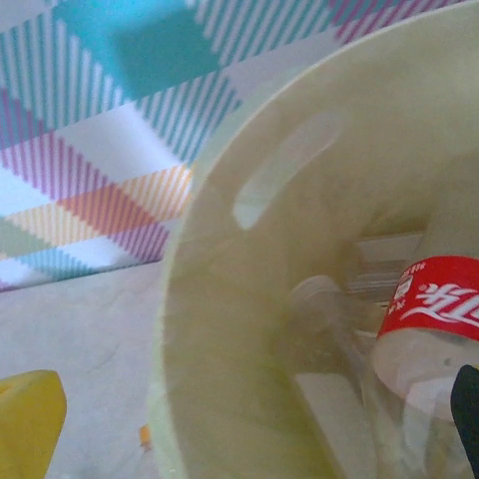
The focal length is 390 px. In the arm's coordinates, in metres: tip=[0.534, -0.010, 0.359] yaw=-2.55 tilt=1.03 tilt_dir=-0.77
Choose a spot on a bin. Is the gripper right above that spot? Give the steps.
Bin: pixel (237, 329)
Spot straight below the gripper: (379, 448)
Offset right in the image ≈ -0.047 m
Offset up in the image ≈ 0.050 m
Image right, in the arm's axes = (cos(yaw), sin(yaw)) = (cos(-2.55), sin(-2.55)) = (-0.830, -0.558)
Image up, in the arm's axes = (-sin(yaw), cos(yaw)) = (0.558, -0.830)
Move = offset right × image right + offset up × image up = -0.047 × (-0.830, -0.558) + 0.050 × (0.558, -0.830) = (0.067, -0.015) m
Goal = tip + move = (0.534, -0.010) + (0.067, -0.015) = (0.601, -0.025) m
Distance to move = √(0.067² + (-0.015)²) = 0.069 m
Lined up (within 0.02 m)? 0.069 ≥ 0.02, so no
